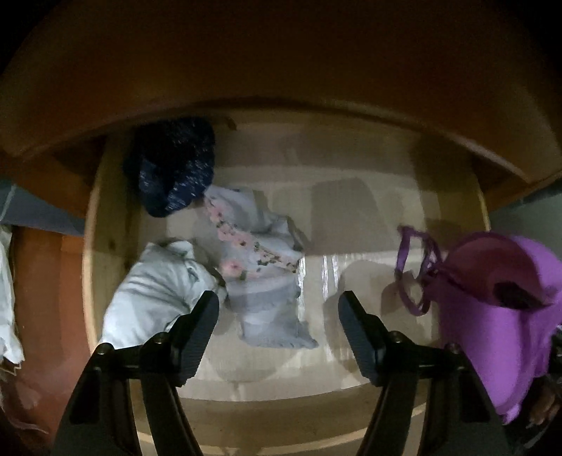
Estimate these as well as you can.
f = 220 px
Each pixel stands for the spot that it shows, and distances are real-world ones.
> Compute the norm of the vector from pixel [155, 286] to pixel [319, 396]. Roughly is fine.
0.17 m
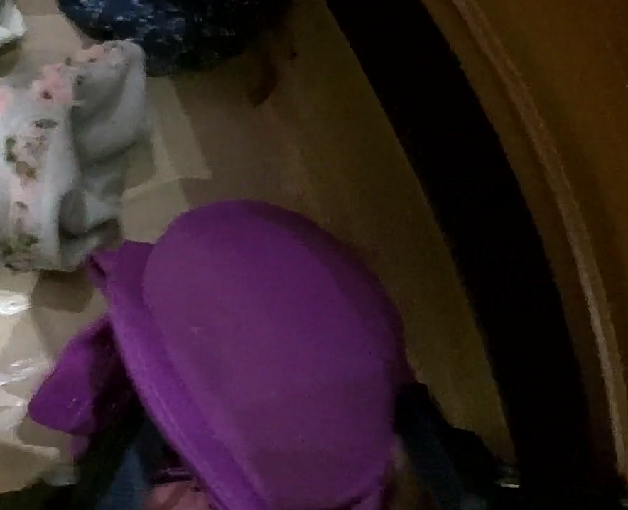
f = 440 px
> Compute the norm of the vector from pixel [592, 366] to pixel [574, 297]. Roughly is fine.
0.02 m
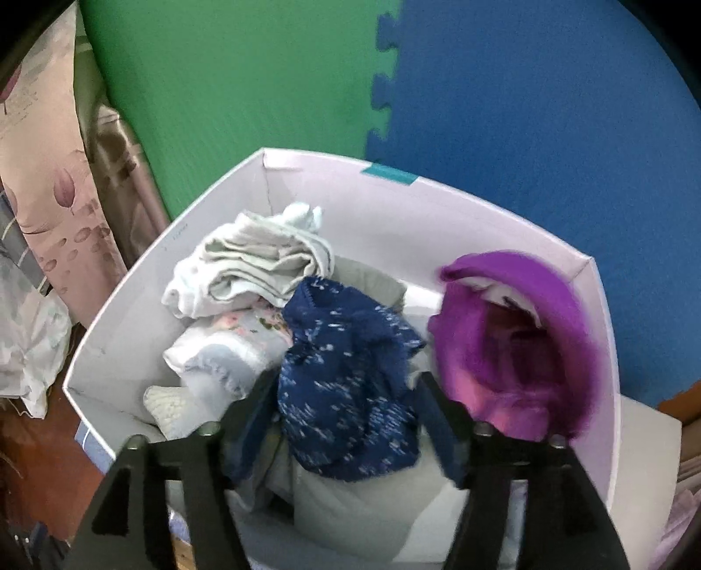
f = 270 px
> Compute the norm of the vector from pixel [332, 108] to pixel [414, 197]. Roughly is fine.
0.19 m
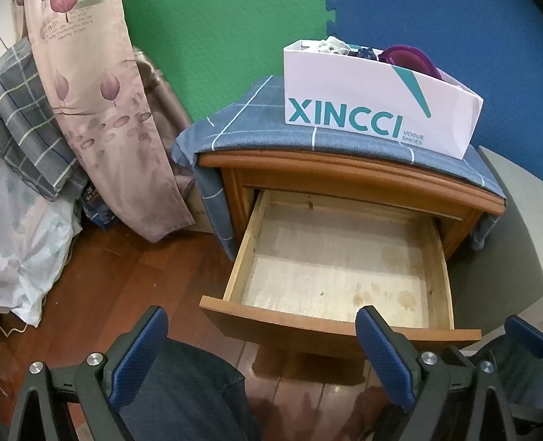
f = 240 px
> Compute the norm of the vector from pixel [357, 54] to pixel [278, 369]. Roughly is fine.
0.70 m
